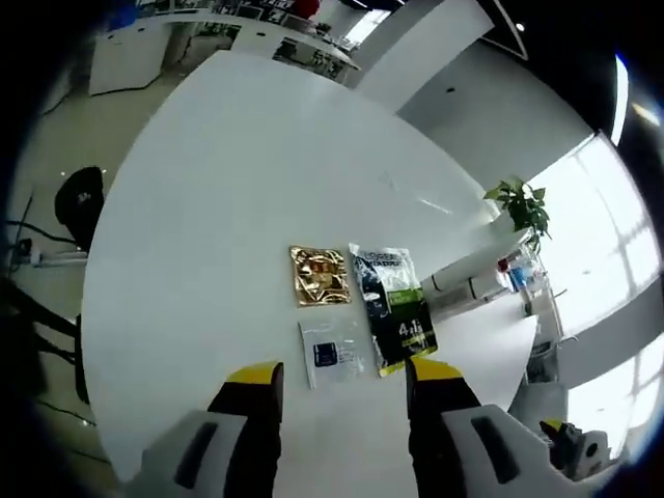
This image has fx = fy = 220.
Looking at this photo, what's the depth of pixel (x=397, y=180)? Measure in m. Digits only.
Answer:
0.428
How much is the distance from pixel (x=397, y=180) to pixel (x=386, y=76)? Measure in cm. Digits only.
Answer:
230.3
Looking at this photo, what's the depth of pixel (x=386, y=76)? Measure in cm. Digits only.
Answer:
172.1
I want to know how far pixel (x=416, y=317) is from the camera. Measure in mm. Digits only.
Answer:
266
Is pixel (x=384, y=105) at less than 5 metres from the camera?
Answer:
yep
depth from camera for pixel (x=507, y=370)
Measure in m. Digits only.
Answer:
0.401
